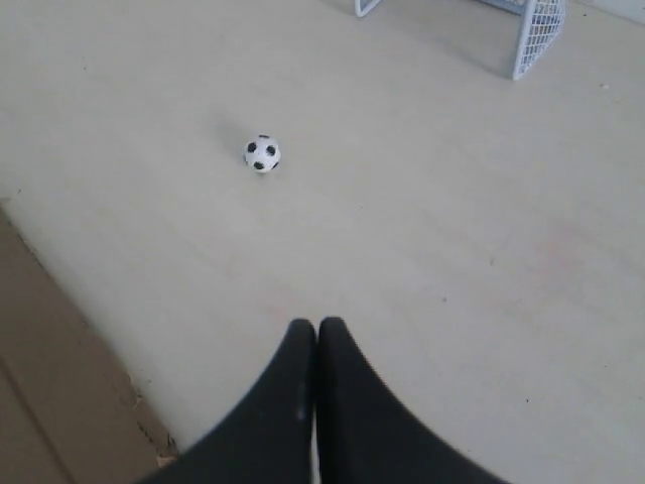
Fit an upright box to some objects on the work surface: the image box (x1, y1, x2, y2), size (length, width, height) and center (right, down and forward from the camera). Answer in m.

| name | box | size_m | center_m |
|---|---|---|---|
| small soccer ball | [244, 134, 281, 173] | [0.033, 0.025, 0.033] | [-0.055, -0.080, 0.475] |

